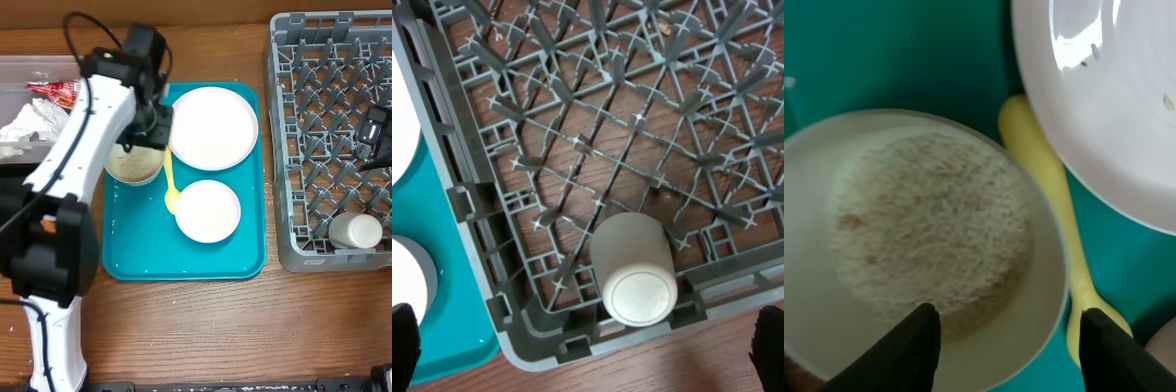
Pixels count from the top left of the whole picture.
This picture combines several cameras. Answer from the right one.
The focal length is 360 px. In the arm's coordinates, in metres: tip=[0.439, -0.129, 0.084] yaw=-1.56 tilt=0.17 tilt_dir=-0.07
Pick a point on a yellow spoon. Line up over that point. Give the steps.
Yellow spoon: at (1045, 173)
Where the gripper would land: (1007, 233)
Offset right in the image: about 0.017 m
Offset up in the image: about 0.026 m
Image right, in the arm's axes = (cos(yaw), sin(yaw)) = (cos(-1.56), sin(-1.56)) = (0.011, -1.000)
Image up, in the arm's axes = (-sin(yaw), cos(yaw)) = (1.000, 0.011)
Move = offset right * image right + offset up * image up = 0.017 * (0.011, -1.000) + 0.026 * (1.000, 0.011) = (0.026, -0.017) m
Goal = tip + move = (0.439, -0.129) + (0.026, -0.017) = (0.465, -0.146) m
Distance to move = sqrt(0.026^2 + (-0.017)^2) = 0.031 m
Lined up before the move (within 0.02 m)? 0.031 >= 0.02, so no
